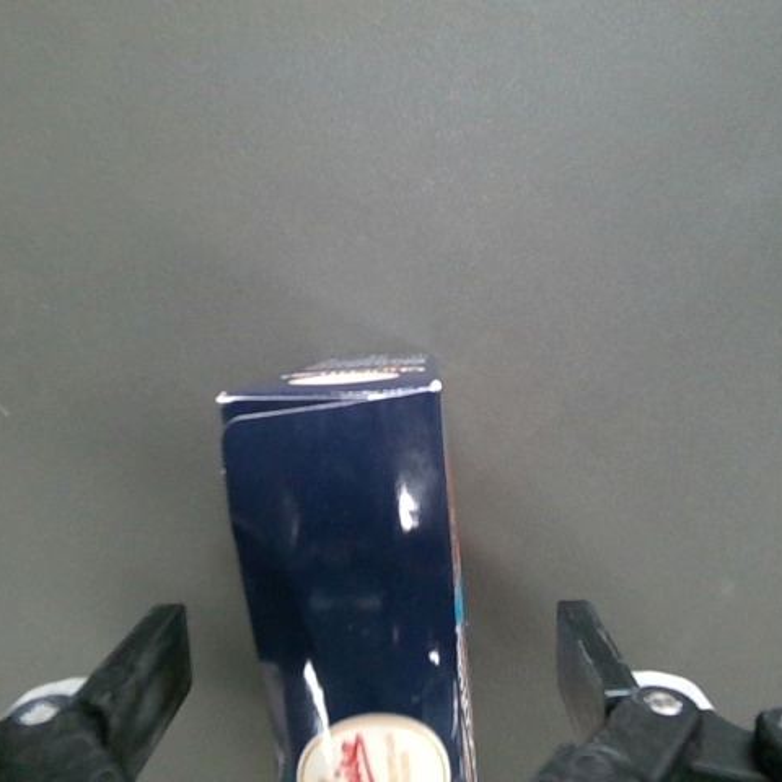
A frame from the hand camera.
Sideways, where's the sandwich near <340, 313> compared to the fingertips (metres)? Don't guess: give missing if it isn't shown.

missing

